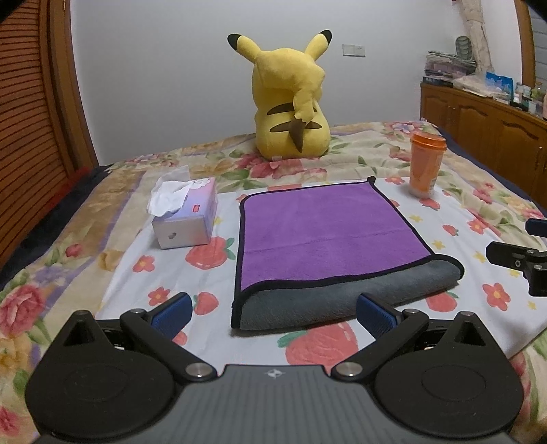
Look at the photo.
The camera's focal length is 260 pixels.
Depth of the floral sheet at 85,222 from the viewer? Close to 48.9 centimeters.
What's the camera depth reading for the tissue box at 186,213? Around 37.6 centimeters.
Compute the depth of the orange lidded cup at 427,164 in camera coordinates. 43.3 centimeters or so.
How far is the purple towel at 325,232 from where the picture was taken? That's 40.0 centimeters.
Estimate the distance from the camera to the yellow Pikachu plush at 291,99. Somewhere near 65.0 centimeters.
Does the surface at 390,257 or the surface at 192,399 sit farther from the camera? The farther one is the surface at 390,257.
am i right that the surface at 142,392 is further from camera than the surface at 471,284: no
